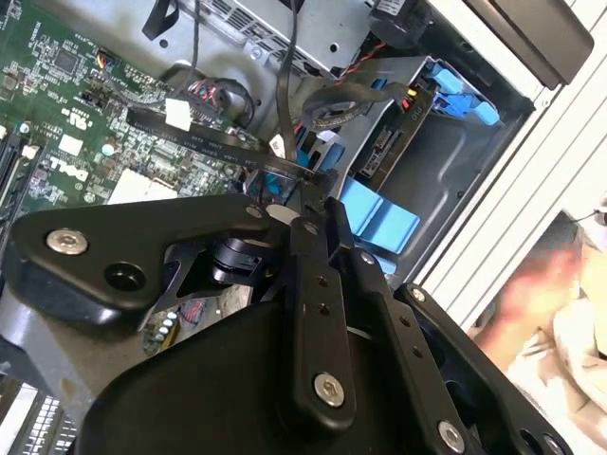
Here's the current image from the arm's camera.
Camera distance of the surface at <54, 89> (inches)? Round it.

That's 10 in.

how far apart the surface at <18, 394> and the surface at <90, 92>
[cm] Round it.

~26 cm

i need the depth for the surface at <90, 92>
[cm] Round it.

About 27 cm from the camera.

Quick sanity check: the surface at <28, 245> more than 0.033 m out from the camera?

Yes.

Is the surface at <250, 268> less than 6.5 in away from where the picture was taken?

Yes.

